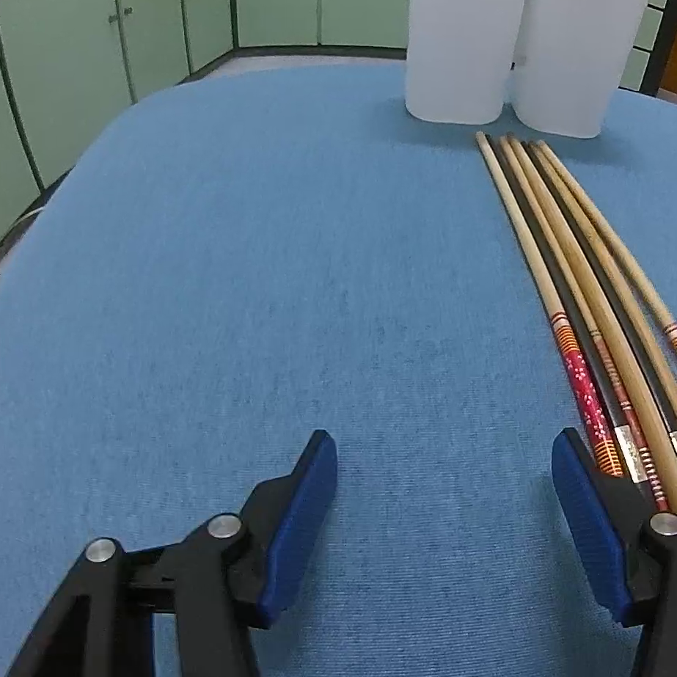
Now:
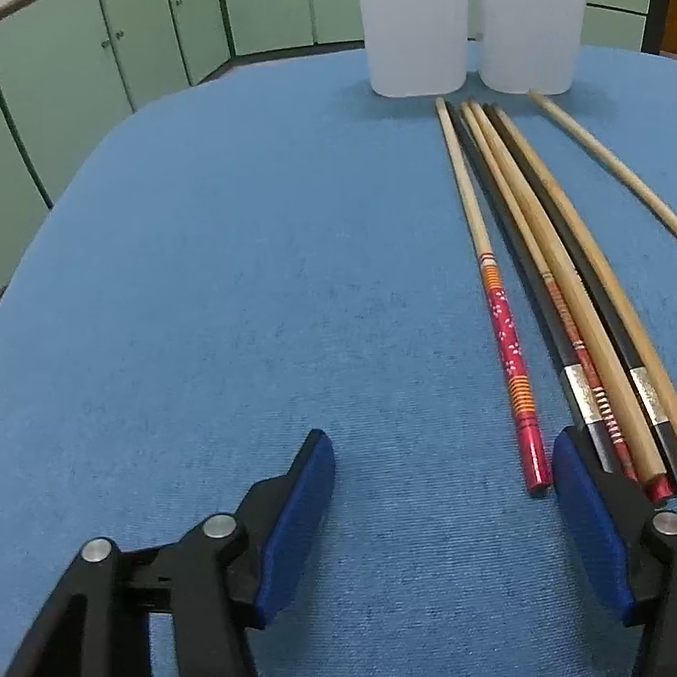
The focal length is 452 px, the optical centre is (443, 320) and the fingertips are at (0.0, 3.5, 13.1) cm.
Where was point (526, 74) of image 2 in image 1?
[562, 115]
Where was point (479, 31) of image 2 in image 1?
[520, 65]
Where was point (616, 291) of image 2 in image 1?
[656, 354]
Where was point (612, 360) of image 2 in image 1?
[658, 423]
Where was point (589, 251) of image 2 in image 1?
[630, 311]
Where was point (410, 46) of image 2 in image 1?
[454, 73]
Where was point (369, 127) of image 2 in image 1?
[402, 150]
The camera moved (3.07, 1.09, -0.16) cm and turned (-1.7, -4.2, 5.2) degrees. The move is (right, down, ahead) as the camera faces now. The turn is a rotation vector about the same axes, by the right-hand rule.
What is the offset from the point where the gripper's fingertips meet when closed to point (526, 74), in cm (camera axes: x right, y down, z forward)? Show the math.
Match in image 1: (562, 115)
Lens distortion: large, but it mostly cancels out here
Without the rotation = (562, 115) rotated by (1.7, 4.2, -5.2) degrees = (580, 82)
Parallax in x = 580 - 526 = 54 px
Pixels from centre = 580 - 443 = 137 px
Depth = (focal length * move right - pixels from centre * move ahead) / parallax = (452 * 3.07 - 137 * (-0.16)) / 54 = (1387.64 - (-21.92)) / 54 = 1409.56 / 54 = 26.1 cm
Right of the camera ≈ 5.5 cm
Down from the camera ≈ -16.1 cm
From the fingertips = (right, down, depth) - fingertips = (5.5, -16.1, 26.1) - (0.0, 3.5, 13.1) = (5.5, -19.6, 13.0) cm
Between the fingers? no
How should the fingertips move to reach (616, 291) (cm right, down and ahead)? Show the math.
Match in image 1: (656, 354)
Lens distortion: too large to triangulate
Estimated depth ≈ 15.6 cm
Right of the camera ≈ 6.3 cm
Down from the camera ≈ -1.1 cm
From the fingertips = (right, down, depth) - fingertips = (6.3, -1.1, 15.6) - (0.0, 3.5, 13.1) = (6.3, -4.6, 2.5) cm
Between the fingers? no
